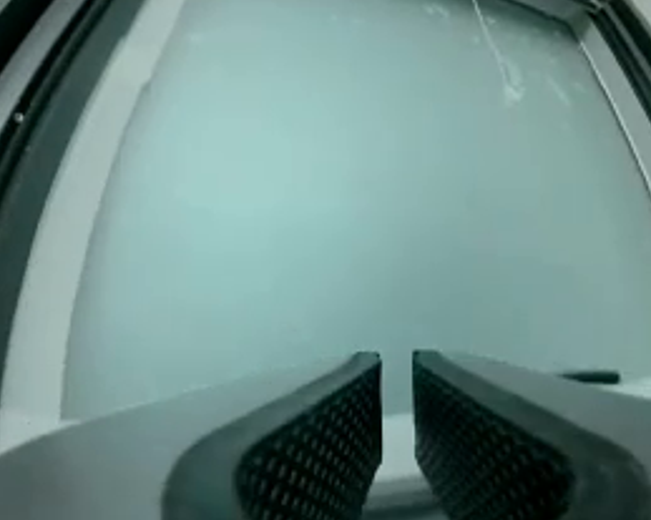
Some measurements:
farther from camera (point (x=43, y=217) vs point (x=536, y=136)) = point (x=536, y=136)
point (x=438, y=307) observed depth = 34.2 centimeters
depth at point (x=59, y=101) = 28.1 centimeters
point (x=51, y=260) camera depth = 28.1 centimeters
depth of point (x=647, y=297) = 38.8 centimeters
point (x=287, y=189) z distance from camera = 35.1 centimeters
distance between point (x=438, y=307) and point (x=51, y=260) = 32.7 centimeters
